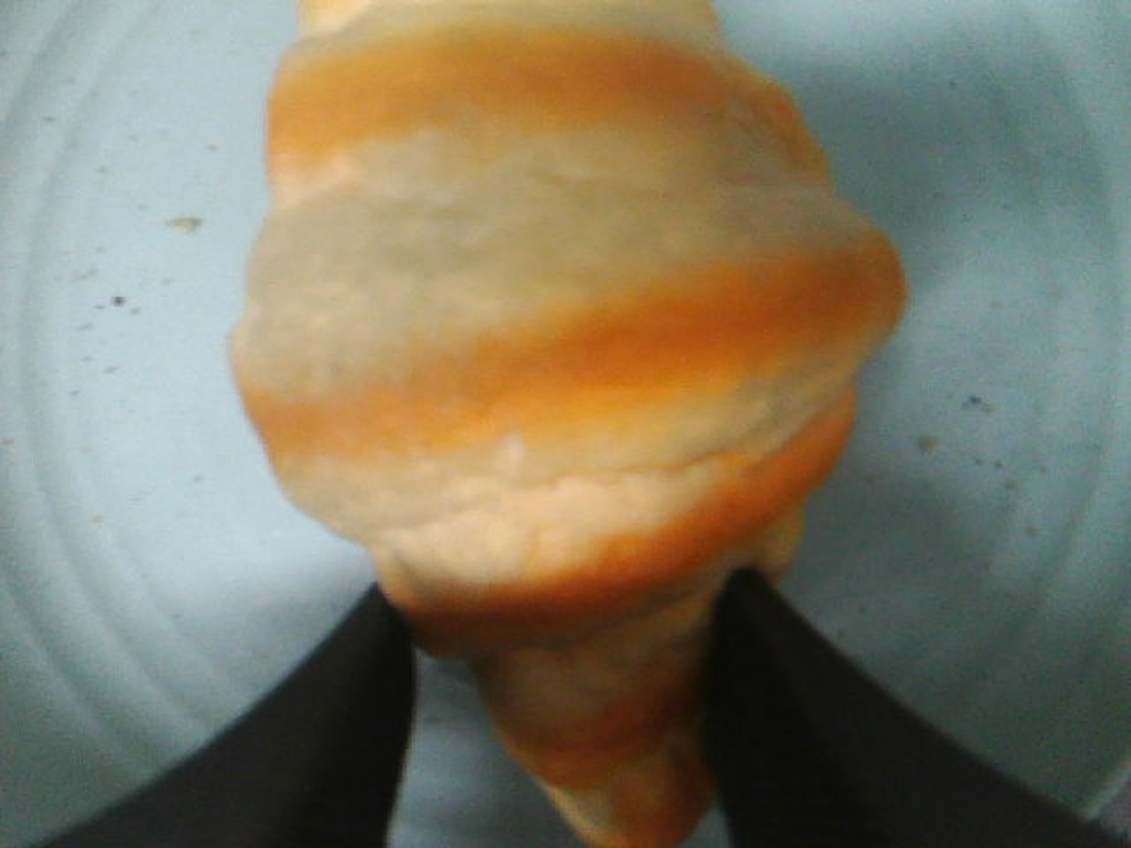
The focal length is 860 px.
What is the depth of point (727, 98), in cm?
10.1
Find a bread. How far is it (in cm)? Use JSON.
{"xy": [571, 299], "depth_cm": 8.5}
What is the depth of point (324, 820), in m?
0.083
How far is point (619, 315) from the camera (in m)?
0.085
